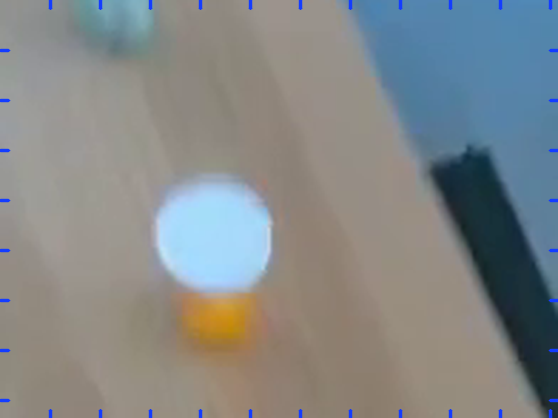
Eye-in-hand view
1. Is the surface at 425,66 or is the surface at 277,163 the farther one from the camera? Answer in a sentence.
The surface at 425,66 is further away.
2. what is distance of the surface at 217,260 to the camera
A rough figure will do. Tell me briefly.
Somewhere near 0.21m.
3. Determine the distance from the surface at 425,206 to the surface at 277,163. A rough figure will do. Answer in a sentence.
It's about 0.05m.
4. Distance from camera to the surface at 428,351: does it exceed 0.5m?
no
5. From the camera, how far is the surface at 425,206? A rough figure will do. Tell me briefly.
Maybe 0.29m.
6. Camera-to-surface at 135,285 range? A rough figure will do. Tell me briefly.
Estimated at 0.27m.
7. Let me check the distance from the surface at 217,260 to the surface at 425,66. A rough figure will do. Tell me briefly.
~1.28m
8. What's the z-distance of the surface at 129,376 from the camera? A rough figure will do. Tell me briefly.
0.26m or so.
